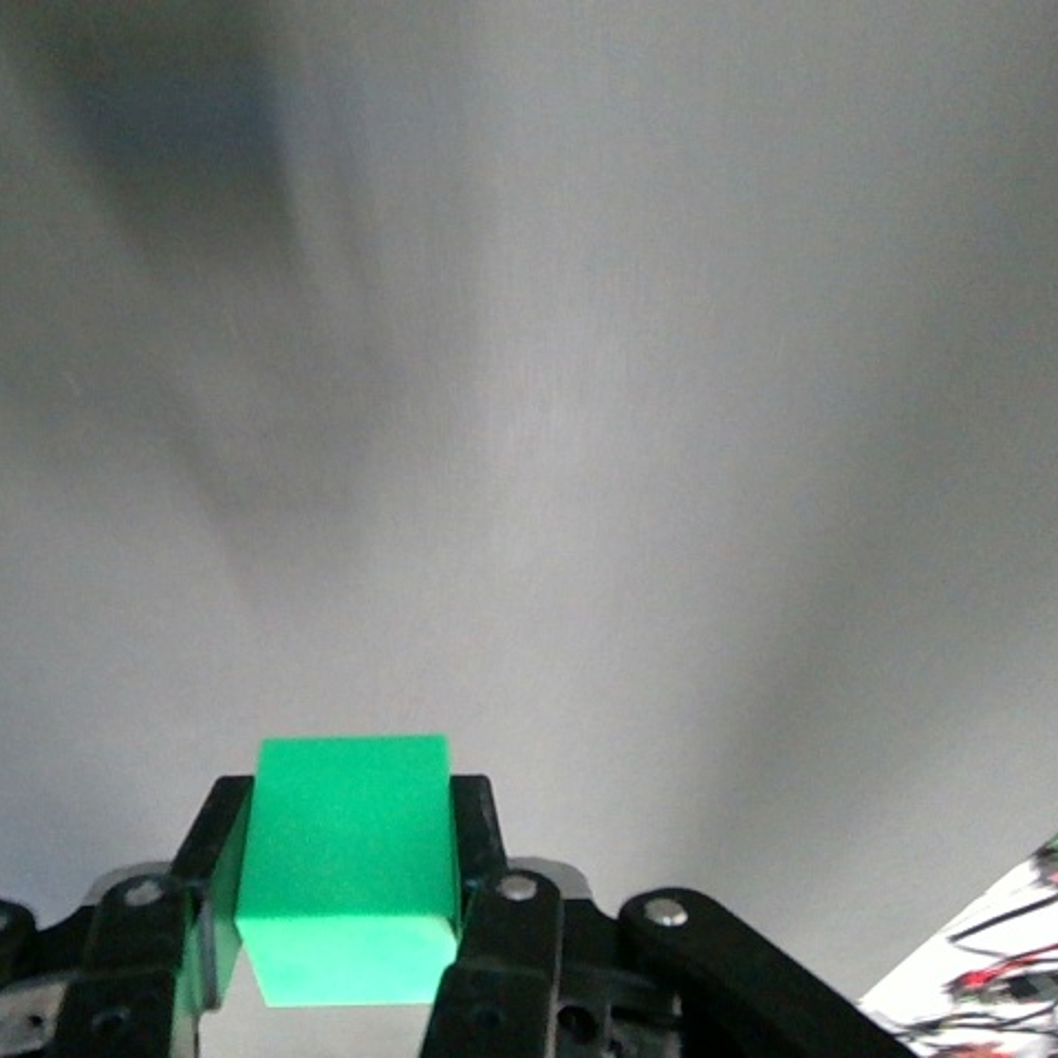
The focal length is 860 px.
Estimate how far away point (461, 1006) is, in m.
0.087
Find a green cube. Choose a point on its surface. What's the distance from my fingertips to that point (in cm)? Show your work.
Where the fingertips would meet: at (354, 861), depth ≈ 16.4 cm
Green cube: at (347, 860), depth ≈ 13.4 cm
Forward = object depth - fingertip depth = 13.4 - 16.4 = -3.0 cm
Right of the fingertips ≈ 0.1 cm
Down from the fingertips ≈ -1.2 cm
Total distance = √(forward² + right² + down²) = √((-3.0)² + 0.1² + (-1.2)²) = 3.2 cm
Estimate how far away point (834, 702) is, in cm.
35.2
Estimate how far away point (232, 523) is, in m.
0.264
